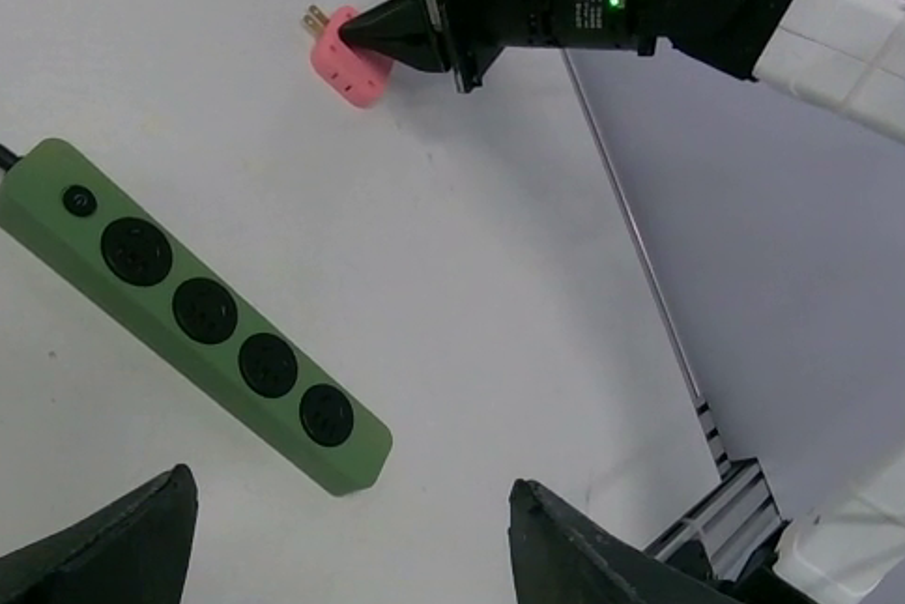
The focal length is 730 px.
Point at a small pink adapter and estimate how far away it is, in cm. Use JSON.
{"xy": [356, 73], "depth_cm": 52.2}
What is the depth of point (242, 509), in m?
0.404
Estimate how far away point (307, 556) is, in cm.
42.4
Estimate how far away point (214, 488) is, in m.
0.397
